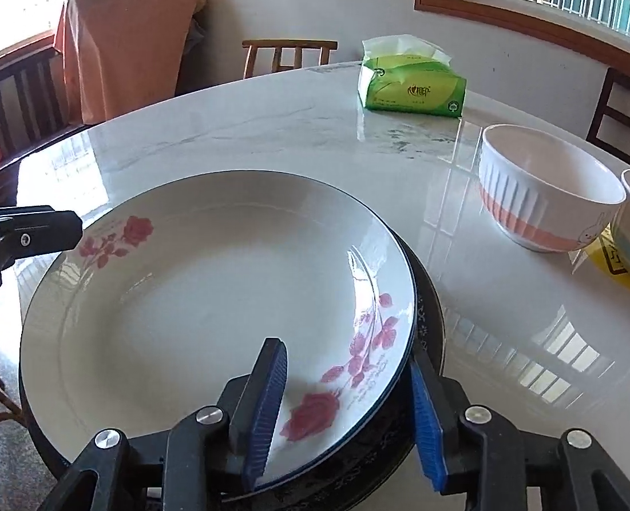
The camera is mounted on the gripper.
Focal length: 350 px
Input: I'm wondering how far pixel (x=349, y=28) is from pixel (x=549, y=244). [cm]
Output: Approx. 136.7 cm
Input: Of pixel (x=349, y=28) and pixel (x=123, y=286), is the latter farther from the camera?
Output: No
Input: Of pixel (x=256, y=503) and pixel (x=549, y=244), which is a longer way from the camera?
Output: Pixel (x=549, y=244)
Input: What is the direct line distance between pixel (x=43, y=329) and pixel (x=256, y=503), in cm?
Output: Approx. 12.4 cm
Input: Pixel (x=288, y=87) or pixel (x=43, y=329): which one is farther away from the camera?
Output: Pixel (x=288, y=87)
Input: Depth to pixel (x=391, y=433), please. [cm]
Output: Approx. 9.7 cm
